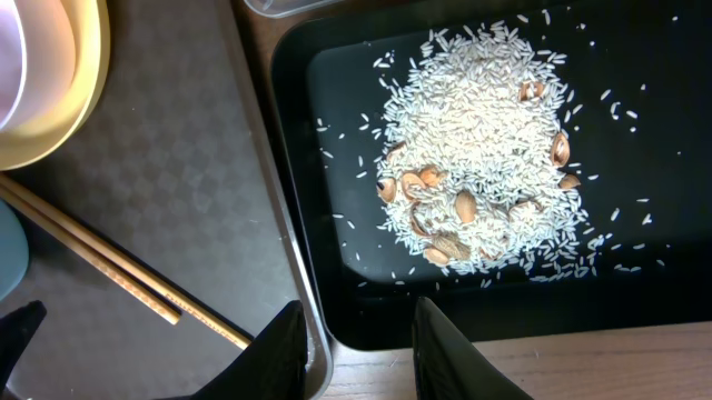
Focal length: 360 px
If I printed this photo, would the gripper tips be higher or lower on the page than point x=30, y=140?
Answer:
In the photo, the gripper tips appear lower than point x=30, y=140.
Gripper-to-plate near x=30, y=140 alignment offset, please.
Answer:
Approximately 21.0 centimetres left and 0.9 centimetres up.
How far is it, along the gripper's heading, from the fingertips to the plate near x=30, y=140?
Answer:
The plate near x=30, y=140 is 15.3 centimetres ahead.
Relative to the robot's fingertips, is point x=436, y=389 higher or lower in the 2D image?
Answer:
In the 2D image, point x=436, y=389 appears lower than the robot's fingertips.
